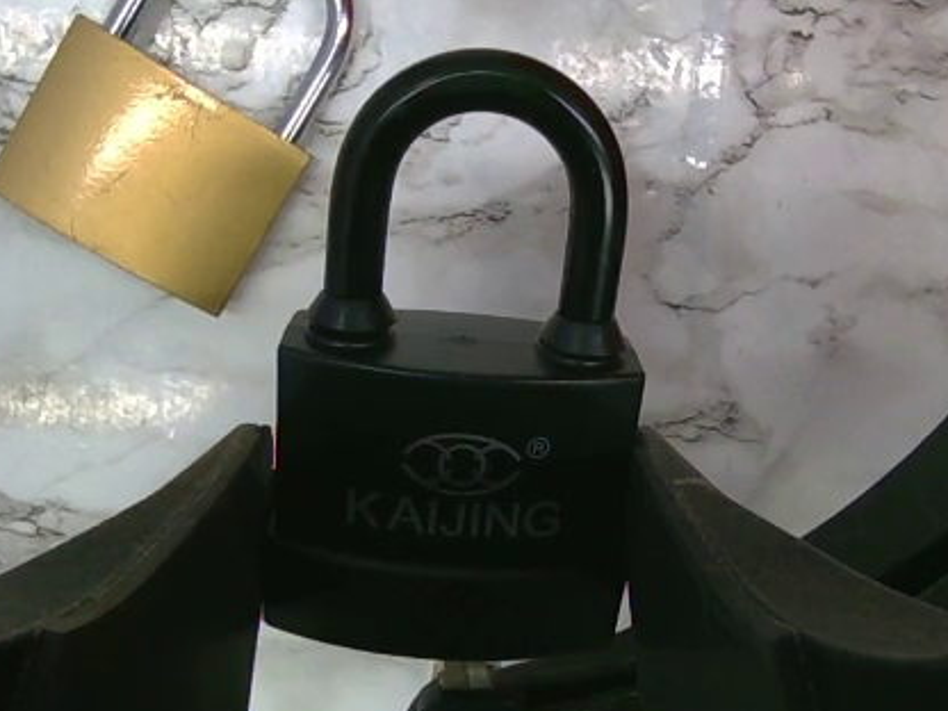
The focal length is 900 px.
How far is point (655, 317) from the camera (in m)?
0.267
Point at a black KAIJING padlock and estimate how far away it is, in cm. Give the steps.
Pixel: (454, 445)
Endpoints: (441, 658), (482, 51)
Size in pixels = √((482 − 441)² + (658 − 51)²) = 608 px
Physical size ≈ 8.7 cm
Depth = focal length × physical size ÷ size in pixels = 900 × 8.7 ÷ 608 = 12.9 cm
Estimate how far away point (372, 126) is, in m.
0.120
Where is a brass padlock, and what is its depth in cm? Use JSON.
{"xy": [131, 160], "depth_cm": 22.3}
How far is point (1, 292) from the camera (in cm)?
24.2
